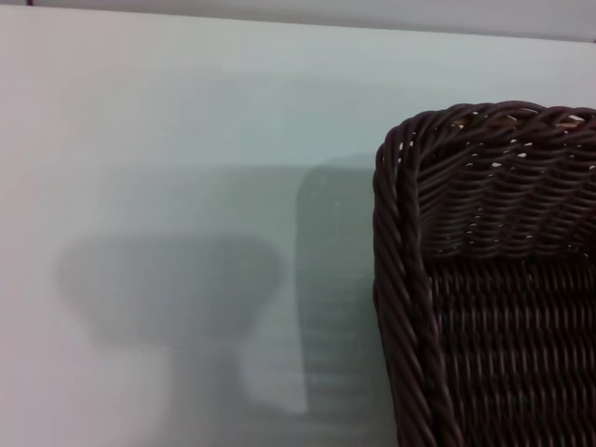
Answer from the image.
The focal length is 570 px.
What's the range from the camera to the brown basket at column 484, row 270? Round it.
Around 0.32 m
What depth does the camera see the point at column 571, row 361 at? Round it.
Around 0.30 m
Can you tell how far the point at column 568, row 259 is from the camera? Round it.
Around 0.33 m
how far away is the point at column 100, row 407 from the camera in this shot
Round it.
Around 0.26 m
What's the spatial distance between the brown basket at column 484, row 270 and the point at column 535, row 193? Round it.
Around 0.05 m
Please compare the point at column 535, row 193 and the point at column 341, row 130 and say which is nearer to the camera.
The point at column 535, row 193
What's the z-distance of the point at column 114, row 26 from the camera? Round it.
Around 0.37 m
